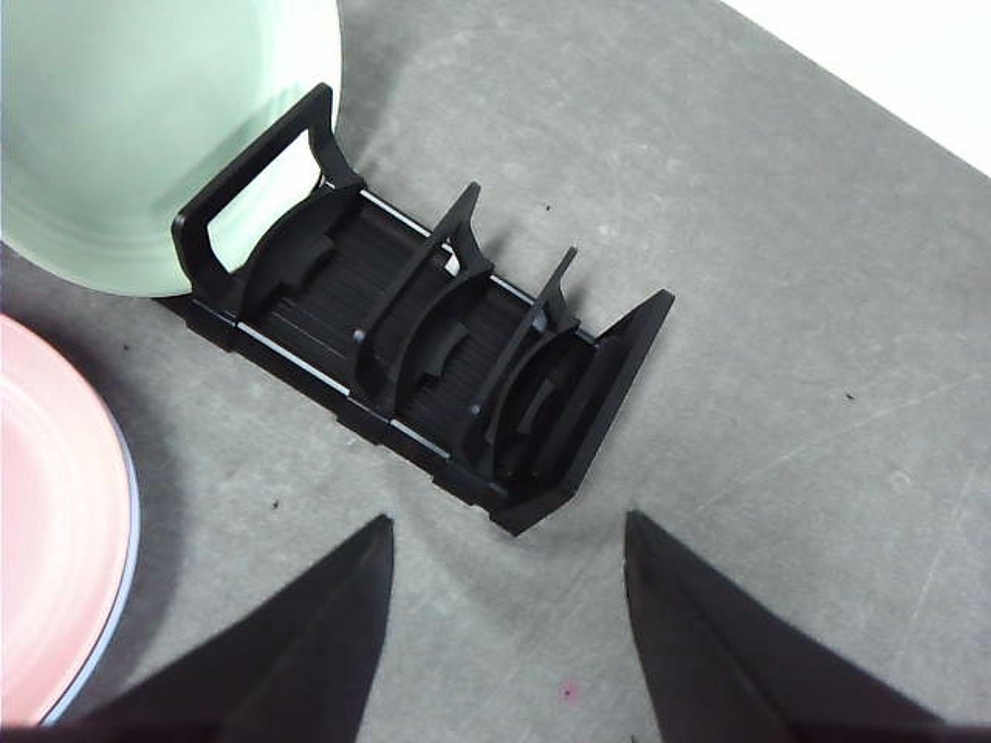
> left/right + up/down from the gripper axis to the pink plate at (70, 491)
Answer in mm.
left by 182 / down by 80
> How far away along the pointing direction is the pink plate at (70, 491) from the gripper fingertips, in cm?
14.9
